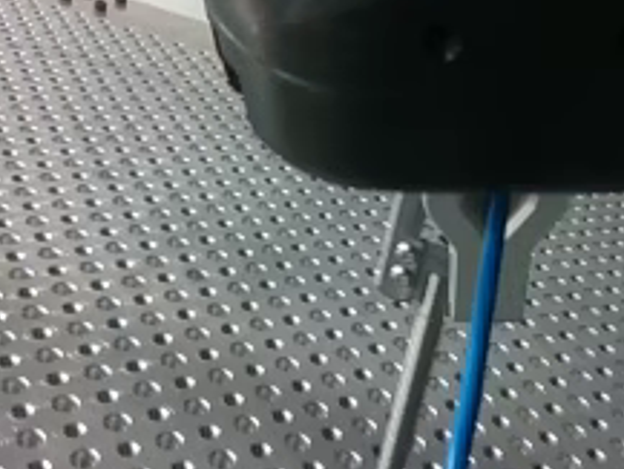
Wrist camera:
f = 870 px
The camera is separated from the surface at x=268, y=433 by 323mm.
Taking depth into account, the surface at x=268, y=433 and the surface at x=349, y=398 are 39mm apart.
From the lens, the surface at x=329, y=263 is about 435mm away.
